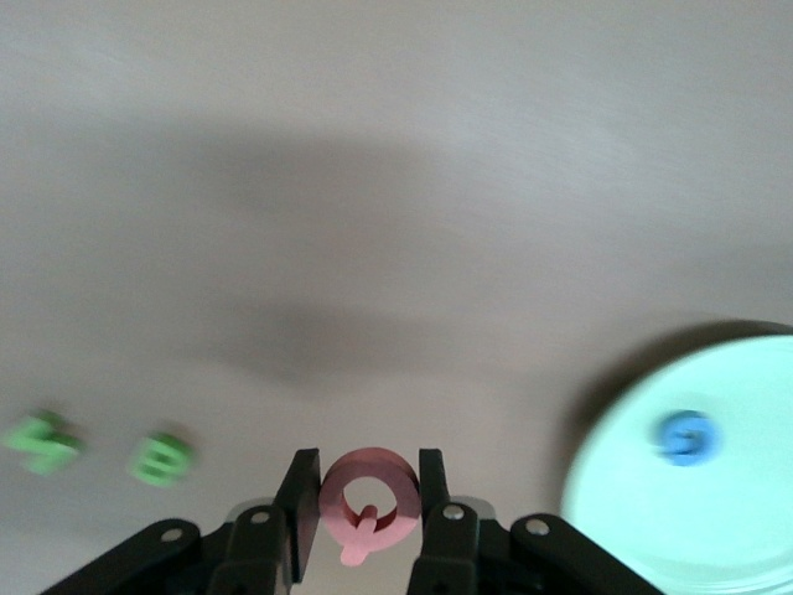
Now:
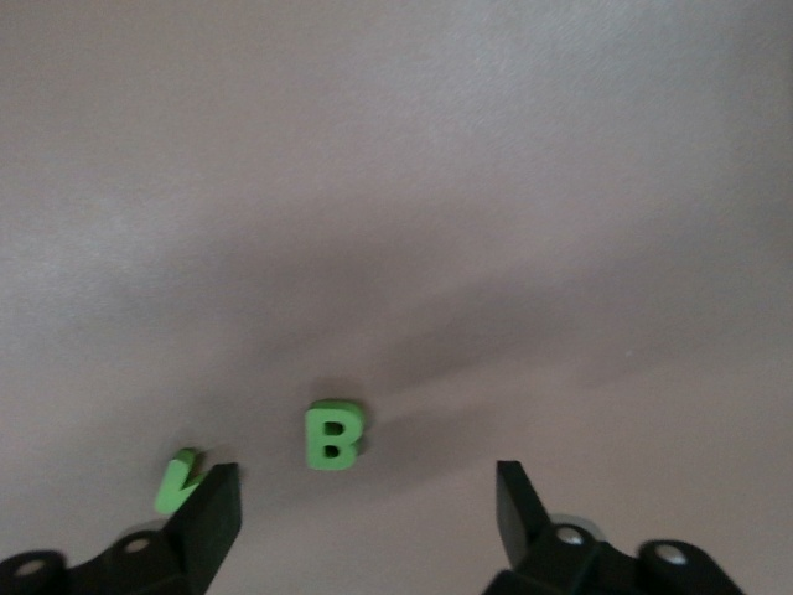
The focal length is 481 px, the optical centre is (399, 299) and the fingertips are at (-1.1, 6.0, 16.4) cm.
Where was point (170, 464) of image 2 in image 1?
[32, 420]
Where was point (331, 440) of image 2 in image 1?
[157, 464]
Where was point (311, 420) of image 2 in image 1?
[147, 445]
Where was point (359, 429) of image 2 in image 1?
[185, 468]
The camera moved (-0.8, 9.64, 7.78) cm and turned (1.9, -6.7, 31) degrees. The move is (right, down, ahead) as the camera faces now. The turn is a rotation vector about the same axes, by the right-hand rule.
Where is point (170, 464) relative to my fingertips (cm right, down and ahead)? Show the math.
Same point in image 1: (32, 420)
Lens distortion: small
With the camera's turn undone = (32, 420) rotated by (-1.9, 6.7, -31) degrees = (216, 577)
Parallax in y = 577 - 464 = 113 px
Pixels from centre = 577 - 299 = 278 px
Depth = (focal length × move down - pixels from centre × move ahead) / parallax = (481 × 9.64 - 278 × 7.78) / 113 = (4636.84 - 2162.84) / 113 = 2474 / 113 = 21.9 cm
Right of the camera = (x - centre x) × depth / focal length = (170 - 399) × 21.9 / 481 = -10.4 cm
Down from the camera = (y - centre y) × depth / focal length = (464 - 299) × 21.9 / 481 = 7.5 cm
Offset = (right, down, depth) - fingertips = (-10.4, 7.5, 21.9) - (-1.1, 6.0, 16.4) = (-9.3, 1.5, 5.5) cm
Between the fingers? no
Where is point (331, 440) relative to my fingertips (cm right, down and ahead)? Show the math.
Same point in image 1: (157, 464)
Lens distortion: small
With the camera's turn undone = (157, 464) rotated by (-1.9, 6.7, -31) degrees = (337, 560)
Parallax in y = 560 - 440 = 120 px
Pixels from centre = 560 - 299 = 261 px
Depth = (focal length × move down - pixels from centre × move ahead) / parallax = (481 × 9.64 - 261 × 7.78) / 120 = (4636.84 - 2030.58) / 120 = 2606.26 / 120 = 21.7 cm
Right of the camera = (x - centre x) × depth / focal length = (331 - 399) × 21.7 / 481 = -3.1 cm
Down from the camera = (y - centre y) × depth / focal length = (440 - 299) × 21.7 / 481 = 6.4 cm
Offset = (right, down, depth) - fingertips = (-3.1, 6.4, 21.7) - (-1.1, 6.0, 16.4) = (-2.0, 0.4, 5.3) cm
Between the fingers? no
